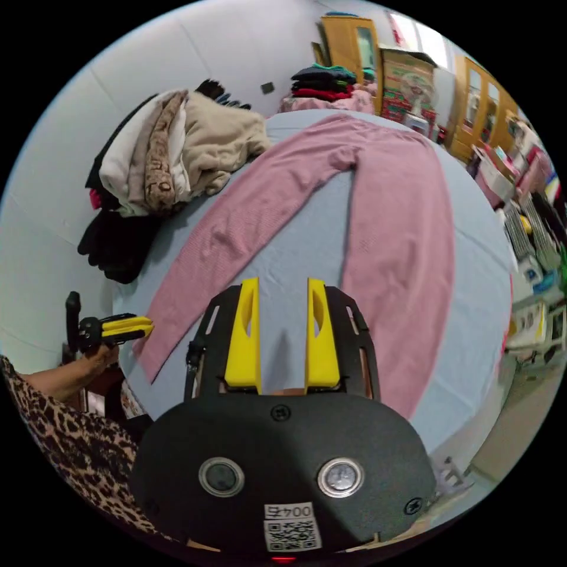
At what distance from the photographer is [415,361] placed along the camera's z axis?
0.192 m

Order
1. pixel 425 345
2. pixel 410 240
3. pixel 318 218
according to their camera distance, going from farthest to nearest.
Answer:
pixel 318 218 > pixel 410 240 > pixel 425 345

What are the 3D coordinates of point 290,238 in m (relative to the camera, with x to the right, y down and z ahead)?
(0.013, -0.099, 0.315)

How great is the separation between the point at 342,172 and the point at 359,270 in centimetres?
27.9

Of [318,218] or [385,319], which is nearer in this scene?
[385,319]

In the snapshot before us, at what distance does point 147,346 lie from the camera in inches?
12.73

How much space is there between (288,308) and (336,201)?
249mm

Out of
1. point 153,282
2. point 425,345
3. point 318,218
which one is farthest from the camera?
point 153,282

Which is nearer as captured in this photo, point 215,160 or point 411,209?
point 411,209

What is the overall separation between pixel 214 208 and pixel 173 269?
19.1 centimetres

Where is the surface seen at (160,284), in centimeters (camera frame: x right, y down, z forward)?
(-32.9, -1.2, 36.7)

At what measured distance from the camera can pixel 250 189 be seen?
369 mm

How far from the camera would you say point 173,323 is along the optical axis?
32.0 cm

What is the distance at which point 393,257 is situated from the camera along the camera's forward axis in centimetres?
24.4

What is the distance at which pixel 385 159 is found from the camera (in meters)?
0.301

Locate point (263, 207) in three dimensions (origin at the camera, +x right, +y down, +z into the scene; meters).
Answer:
(-0.048, -0.186, 0.350)

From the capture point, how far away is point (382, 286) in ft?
0.785

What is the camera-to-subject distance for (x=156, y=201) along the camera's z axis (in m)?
0.286

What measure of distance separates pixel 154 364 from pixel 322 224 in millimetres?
504

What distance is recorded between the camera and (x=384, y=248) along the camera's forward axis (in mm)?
253

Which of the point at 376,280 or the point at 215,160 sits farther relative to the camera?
the point at 215,160

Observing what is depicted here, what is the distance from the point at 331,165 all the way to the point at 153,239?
60.2cm

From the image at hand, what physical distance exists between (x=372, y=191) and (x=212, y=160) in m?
0.419
